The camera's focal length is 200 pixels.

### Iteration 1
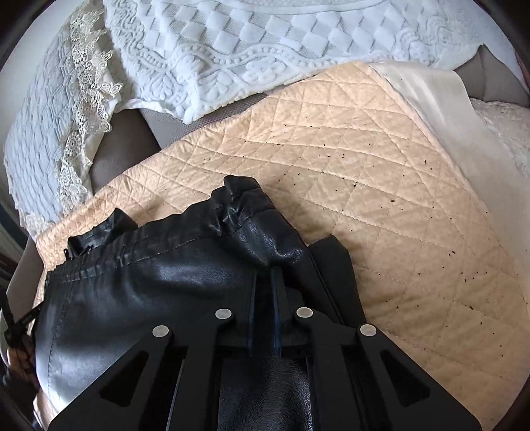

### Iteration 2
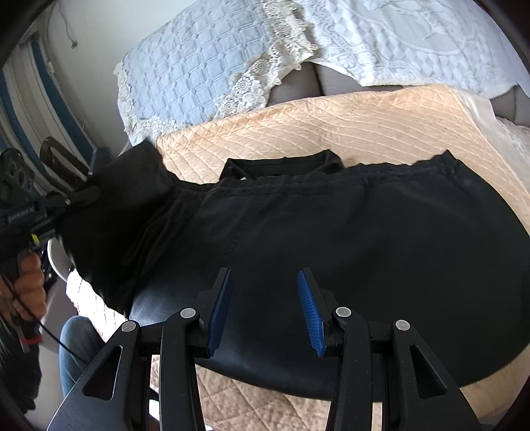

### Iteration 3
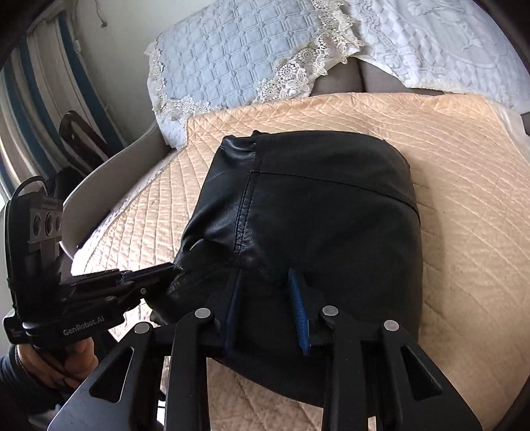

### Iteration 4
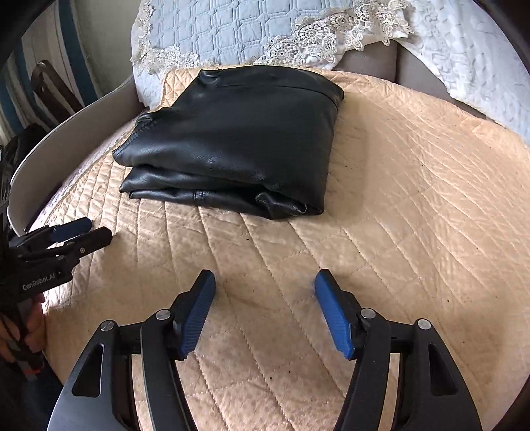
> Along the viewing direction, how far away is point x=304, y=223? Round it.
~0.15 m.
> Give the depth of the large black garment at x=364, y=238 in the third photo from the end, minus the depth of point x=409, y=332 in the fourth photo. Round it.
0.11 m.
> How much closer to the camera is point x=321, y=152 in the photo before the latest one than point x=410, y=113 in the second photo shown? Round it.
0.13 m.
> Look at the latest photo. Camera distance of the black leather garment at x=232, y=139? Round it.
~0.15 m.
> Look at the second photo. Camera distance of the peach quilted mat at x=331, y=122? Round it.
~0.40 m.
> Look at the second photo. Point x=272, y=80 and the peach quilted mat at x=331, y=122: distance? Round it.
~0.18 m.
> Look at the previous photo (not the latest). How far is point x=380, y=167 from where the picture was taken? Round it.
~0.16 m.
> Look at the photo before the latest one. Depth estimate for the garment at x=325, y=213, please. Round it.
~0.14 m.
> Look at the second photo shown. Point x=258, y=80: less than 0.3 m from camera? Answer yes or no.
No.
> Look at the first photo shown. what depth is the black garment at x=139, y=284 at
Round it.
~0.14 m.
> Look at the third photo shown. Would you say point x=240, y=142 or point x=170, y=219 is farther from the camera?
Point x=170, y=219.
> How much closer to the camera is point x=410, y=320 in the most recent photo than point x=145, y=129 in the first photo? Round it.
0.20 m.
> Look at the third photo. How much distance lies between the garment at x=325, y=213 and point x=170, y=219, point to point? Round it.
~0.26 m.
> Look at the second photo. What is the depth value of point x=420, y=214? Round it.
~0.16 m.
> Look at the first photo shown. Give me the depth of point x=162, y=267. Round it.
~0.14 m.
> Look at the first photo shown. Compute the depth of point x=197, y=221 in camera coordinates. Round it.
~0.15 m.
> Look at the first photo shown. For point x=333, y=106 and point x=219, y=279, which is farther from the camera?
Point x=333, y=106.
